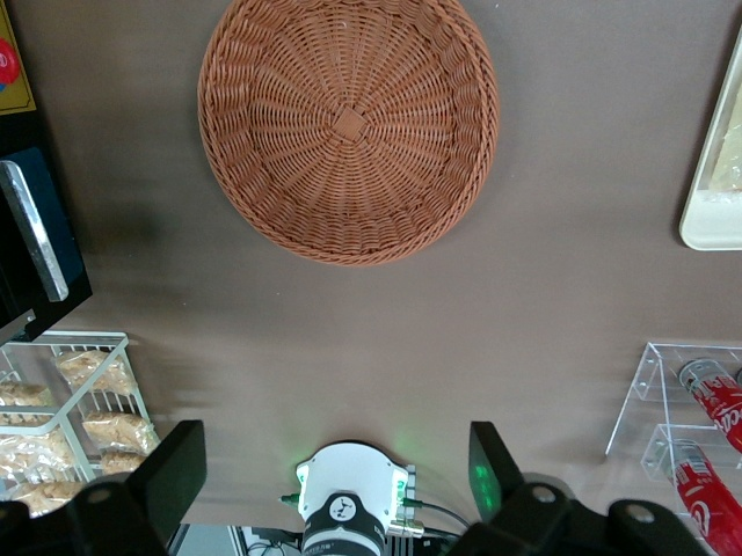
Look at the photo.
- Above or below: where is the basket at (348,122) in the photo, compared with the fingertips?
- above
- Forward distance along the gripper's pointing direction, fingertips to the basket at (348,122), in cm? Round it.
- 34 cm
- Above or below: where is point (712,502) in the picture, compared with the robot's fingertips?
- below
